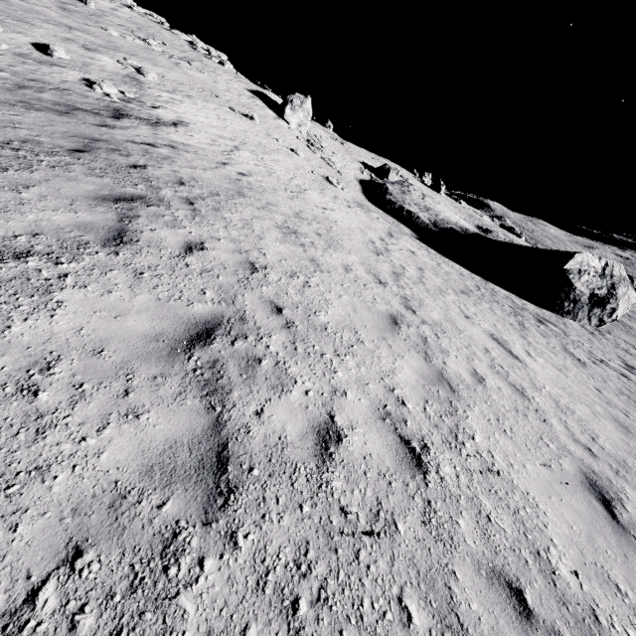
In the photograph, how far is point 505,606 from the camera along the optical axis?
2586 mm

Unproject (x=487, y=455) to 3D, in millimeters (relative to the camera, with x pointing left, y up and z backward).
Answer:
(-2229, -1811, -4184)

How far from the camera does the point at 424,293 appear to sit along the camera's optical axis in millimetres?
9836

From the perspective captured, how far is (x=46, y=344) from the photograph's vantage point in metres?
2.98

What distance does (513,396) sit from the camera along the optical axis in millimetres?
6125

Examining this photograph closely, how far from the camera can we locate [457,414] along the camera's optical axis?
4723 millimetres

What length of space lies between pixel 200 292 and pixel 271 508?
3.11 meters

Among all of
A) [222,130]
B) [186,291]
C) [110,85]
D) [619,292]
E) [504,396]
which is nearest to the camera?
[186,291]

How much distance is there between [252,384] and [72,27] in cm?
2924

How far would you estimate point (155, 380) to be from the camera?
3.12 m

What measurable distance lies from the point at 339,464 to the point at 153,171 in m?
8.48

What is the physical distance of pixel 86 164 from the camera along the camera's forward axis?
6.87 metres

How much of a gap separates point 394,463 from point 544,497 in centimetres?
217

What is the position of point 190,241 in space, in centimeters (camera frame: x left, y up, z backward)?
(232, 138, -579)

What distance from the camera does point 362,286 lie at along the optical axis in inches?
306

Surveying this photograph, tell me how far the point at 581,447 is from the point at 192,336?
6.59m

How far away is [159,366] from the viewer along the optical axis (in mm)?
3281

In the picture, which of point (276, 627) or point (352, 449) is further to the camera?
point (352, 449)

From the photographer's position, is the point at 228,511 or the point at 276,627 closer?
the point at 276,627

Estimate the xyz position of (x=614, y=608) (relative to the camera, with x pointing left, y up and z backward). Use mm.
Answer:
(-2764, -2708, -2963)

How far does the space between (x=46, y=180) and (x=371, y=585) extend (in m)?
7.50

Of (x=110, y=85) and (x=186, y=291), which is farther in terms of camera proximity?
(x=110, y=85)

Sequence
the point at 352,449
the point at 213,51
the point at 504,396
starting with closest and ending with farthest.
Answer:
the point at 352,449 → the point at 504,396 → the point at 213,51
